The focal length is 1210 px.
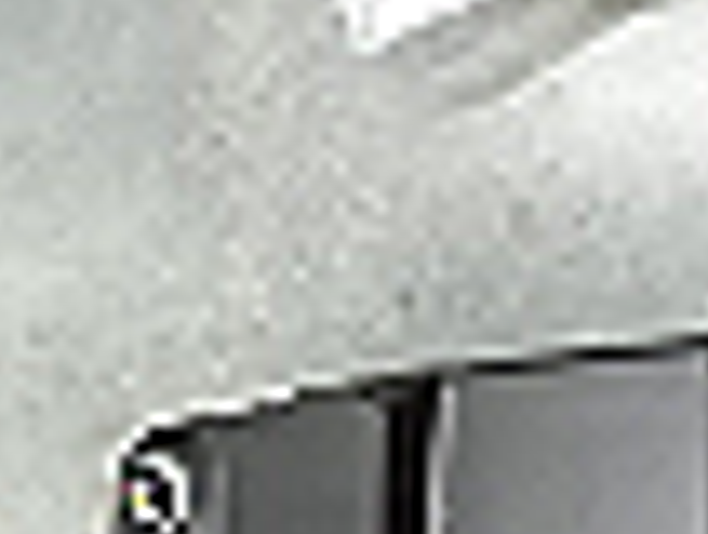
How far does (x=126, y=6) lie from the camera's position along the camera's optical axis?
1.261 m

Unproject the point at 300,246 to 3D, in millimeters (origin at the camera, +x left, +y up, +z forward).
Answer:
(47, 17, 1085)

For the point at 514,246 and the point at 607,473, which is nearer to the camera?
the point at 607,473

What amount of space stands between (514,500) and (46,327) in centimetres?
74.7

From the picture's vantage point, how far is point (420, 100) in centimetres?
102.4

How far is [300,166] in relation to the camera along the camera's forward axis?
1095 mm

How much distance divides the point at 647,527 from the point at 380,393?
176mm

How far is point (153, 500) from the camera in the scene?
29.99 inches

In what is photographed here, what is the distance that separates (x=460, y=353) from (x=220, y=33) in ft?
1.351

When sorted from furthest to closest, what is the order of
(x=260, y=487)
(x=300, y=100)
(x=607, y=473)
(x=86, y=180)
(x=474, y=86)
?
(x=86, y=180), (x=300, y=100), (x=474, y=86), (x=260, y=487), (x=607, y=473)

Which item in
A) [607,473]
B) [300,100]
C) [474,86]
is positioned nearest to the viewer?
[607,473]

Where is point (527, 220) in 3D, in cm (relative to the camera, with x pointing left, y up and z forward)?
(-13.6, 3.6, 95.0)

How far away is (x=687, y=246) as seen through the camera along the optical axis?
869 mm

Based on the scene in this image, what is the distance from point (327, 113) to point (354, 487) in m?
0.478

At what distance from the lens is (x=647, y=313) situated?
0.880 m

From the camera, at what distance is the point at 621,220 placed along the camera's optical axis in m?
0.903

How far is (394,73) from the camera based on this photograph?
104.5 cm

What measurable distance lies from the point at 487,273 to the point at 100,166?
1.574 feet

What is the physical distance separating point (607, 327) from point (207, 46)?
0.505m

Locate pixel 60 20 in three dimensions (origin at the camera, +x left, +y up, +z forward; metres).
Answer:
(0.310, 0.260, 1.320)

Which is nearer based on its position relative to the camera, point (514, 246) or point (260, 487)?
point (260, 487)

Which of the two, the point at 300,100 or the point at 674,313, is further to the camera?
the point at 300,100

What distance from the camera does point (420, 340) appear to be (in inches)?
39.18
